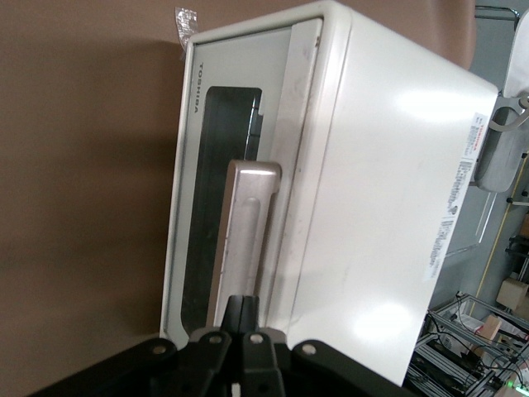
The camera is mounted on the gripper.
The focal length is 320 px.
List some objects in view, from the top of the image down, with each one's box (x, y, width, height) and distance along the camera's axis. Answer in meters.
white toaster oven: [161, 2, 336, 383]; 0.167 m
clear plastic wrapper: [175, 7, 23, 46]; 0.304 m

